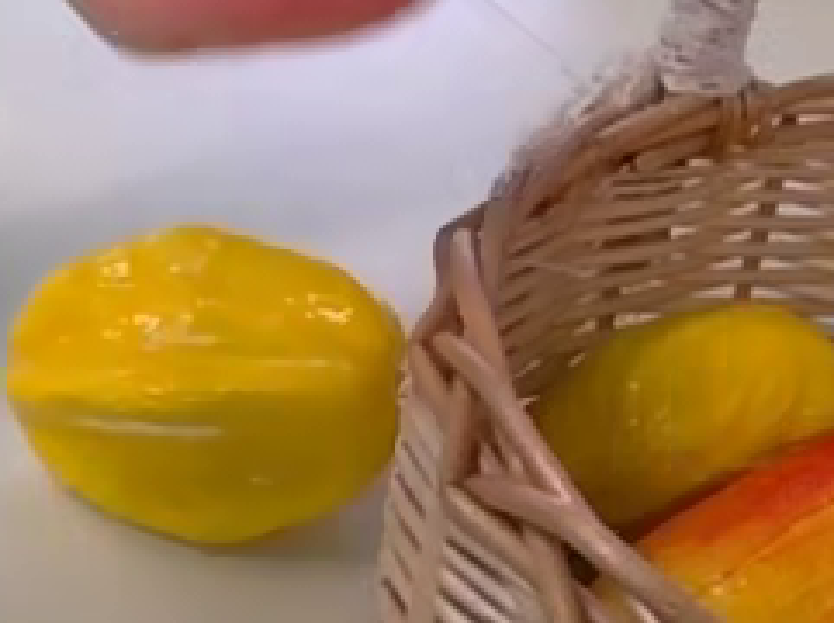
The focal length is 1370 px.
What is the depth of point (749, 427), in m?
0.28
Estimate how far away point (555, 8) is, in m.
0.60
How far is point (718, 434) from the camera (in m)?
0.28
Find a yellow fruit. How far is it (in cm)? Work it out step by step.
Position in the image: (205, 375)
Endpoints: (158, 532), (248, 241)
Span in the image = sqrt((248 - 158)^2 + (532 - 241)^2) = 305 px
Real span ≈ 6.6 cm
Distance from the camera = focal length * real span / span in the image = 1370 * 6.6 / 305 = 29.6 cm
